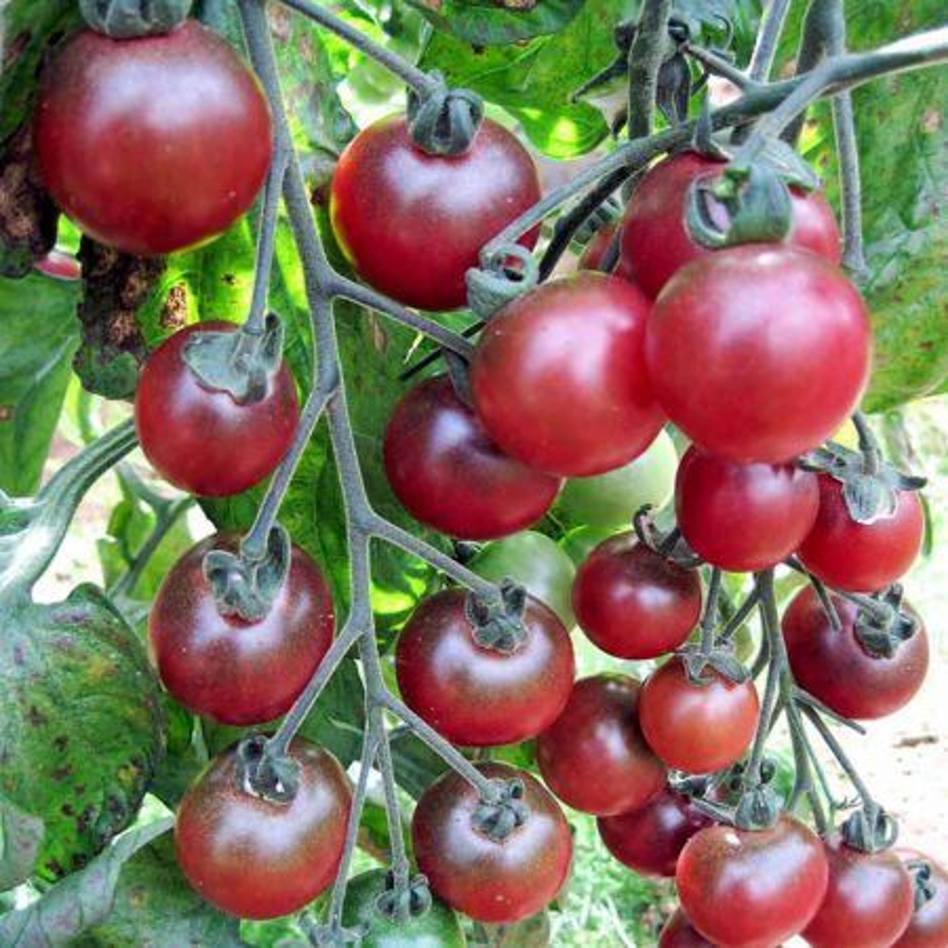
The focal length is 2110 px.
- The surface at column 308, row 87 further away than the dark red tomato @ column 152, row 137? (yes/no)
- Yes.
- Find the real distance, not the image one, between the surface at column 580, row 445 and the surface at column 308, row 87.
- 0.110 m.
- Work out whether the surface at column 772, row 544 or the surface at column 125, row 791 is the more distant one.
- The surface at column 125, row 791.
- I need to know if the tomato calyx @ column 237, row 359 is closer than 0.15 m to the camera. (yes/no)
- No.
- Where along the depth axis is the surface at column 580, row 445, counting from the camera?
- 0.268 m.
